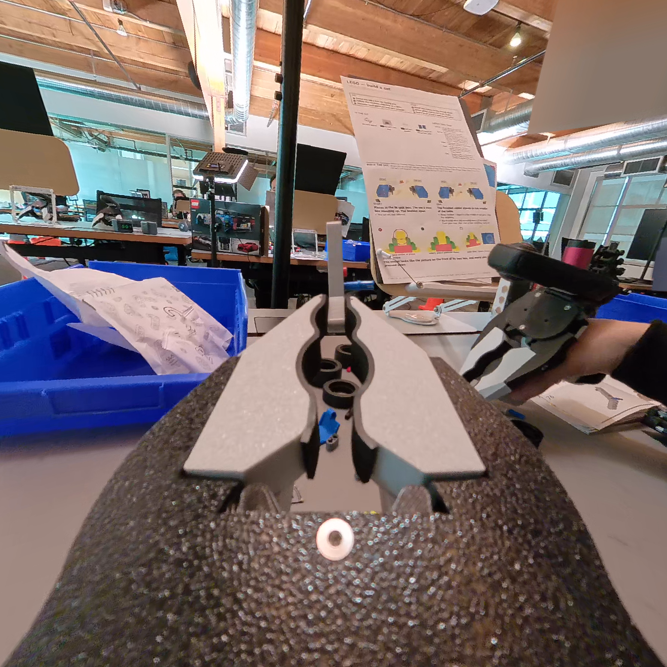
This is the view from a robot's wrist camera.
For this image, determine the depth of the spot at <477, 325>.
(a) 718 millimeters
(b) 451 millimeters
(a)
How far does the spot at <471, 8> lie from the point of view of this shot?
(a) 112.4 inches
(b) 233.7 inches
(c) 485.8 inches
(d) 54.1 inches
(a)
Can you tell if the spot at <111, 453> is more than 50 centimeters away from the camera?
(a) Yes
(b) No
(b)
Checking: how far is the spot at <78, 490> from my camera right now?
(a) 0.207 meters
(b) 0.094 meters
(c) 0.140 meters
(a)
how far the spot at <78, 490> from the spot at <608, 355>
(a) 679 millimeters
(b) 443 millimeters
(b)
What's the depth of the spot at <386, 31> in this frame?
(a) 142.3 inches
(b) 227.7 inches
(a)
